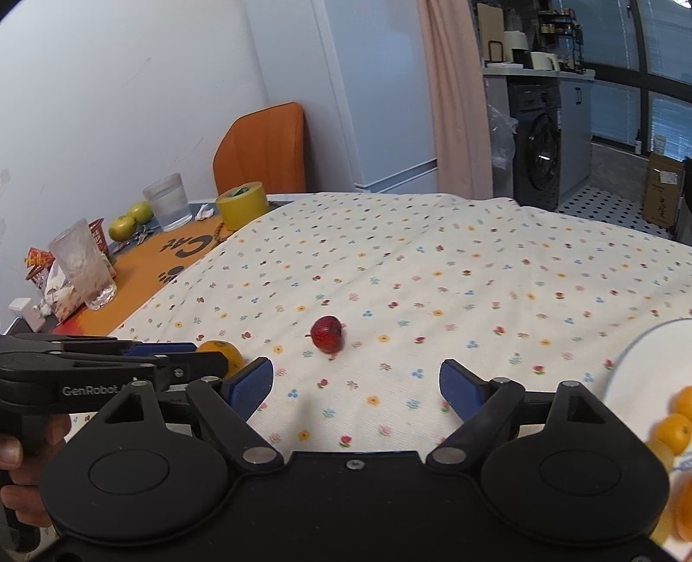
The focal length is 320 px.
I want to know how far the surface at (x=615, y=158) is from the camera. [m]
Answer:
1.679
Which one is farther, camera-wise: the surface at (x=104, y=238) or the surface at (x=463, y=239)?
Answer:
surface at (x=104, y=238)
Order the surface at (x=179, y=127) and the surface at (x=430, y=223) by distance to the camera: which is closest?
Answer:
surface at (x=430, y=223)
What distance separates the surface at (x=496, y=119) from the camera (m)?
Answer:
1.096
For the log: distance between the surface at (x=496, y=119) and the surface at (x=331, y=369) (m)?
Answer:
1.288
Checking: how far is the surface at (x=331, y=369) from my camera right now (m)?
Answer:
0.214
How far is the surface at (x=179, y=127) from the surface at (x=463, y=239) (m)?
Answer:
1.169
